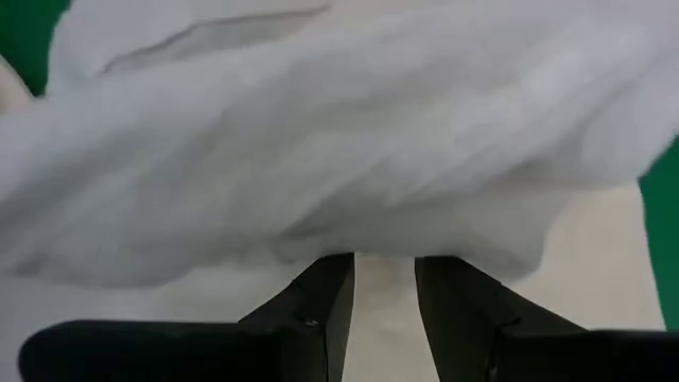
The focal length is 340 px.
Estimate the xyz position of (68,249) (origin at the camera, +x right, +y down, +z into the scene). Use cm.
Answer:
(-9.3, 1.9, 11.5)

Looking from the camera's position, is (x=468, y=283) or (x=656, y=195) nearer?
(x=468, y=283)

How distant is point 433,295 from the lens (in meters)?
0.086

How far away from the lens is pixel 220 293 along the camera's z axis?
0.121 m

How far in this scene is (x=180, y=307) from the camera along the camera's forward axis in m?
0.120

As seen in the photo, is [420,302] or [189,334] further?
[420,302]

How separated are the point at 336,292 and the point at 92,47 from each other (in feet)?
0.385

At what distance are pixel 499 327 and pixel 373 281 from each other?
73mm

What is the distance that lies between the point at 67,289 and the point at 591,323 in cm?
20.0

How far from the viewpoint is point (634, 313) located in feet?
0.467

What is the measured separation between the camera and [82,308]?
118 millimetres

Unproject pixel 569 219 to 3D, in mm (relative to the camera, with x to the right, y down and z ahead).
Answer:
(92, 10, 139)

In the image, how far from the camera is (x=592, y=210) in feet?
0.461

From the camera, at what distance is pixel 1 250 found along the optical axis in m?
0.112

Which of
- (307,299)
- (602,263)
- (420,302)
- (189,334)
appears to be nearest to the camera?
(189,334)

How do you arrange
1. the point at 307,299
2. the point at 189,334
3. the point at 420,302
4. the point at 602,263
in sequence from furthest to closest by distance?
the point at 602,263 > the point at 420,302 > the point at 307,299 > the point at 189,334

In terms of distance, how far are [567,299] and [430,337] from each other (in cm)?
8.3

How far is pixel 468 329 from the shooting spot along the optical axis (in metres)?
0.067

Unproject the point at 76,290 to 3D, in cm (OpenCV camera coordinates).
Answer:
(-9.4, 3.4, 12.0)

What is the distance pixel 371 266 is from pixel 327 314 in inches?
2.61

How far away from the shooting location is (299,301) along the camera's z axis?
64 millimetres

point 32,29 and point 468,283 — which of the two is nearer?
point 468,283

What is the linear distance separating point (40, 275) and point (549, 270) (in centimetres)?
18.8
